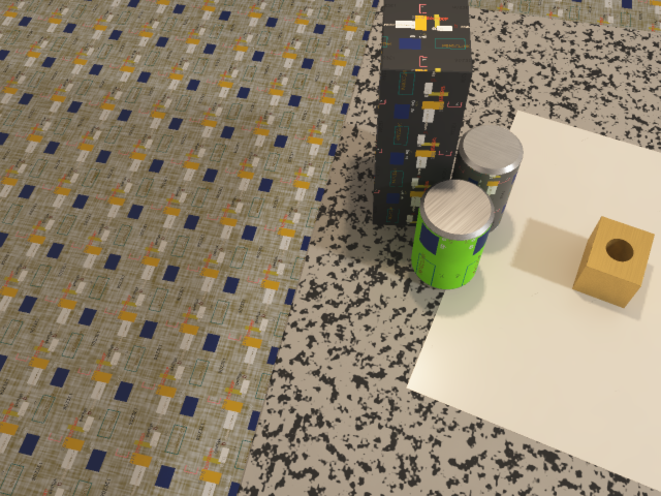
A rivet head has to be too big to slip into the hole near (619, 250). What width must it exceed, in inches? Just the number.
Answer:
1
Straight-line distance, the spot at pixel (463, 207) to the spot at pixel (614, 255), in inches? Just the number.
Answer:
8
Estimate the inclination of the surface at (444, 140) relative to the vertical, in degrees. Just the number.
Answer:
0
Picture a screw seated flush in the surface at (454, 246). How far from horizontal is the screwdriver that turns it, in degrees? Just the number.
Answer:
0
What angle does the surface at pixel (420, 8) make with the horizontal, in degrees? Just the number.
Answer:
0
